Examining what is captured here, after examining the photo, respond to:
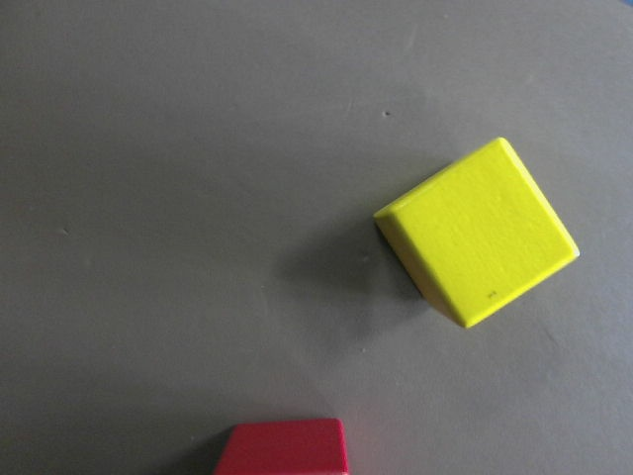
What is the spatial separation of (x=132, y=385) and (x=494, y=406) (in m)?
0.166

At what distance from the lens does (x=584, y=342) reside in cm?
21.1

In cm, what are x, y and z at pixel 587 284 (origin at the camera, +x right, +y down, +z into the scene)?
(12.4, 2.1, 21.1)

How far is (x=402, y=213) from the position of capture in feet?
0.525

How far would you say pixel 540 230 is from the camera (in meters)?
0.160

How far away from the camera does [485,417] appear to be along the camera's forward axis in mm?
211

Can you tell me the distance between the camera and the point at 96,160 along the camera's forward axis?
0.208 metres

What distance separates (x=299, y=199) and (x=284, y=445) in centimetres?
10.4

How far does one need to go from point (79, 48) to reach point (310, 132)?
0.365ft

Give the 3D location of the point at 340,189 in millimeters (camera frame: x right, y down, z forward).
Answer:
(11, -23, 209)

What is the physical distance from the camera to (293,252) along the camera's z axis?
0.209 metres

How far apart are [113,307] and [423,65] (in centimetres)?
17.9

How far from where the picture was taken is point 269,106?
20.9cm

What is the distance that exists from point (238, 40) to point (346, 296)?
0.126 meters

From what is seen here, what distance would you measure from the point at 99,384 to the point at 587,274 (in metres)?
0.229

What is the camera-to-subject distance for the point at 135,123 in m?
0.208

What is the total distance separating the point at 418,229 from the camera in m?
0.160

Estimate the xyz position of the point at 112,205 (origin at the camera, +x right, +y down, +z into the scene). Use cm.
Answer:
(-9.3, -1.5, 20.8)
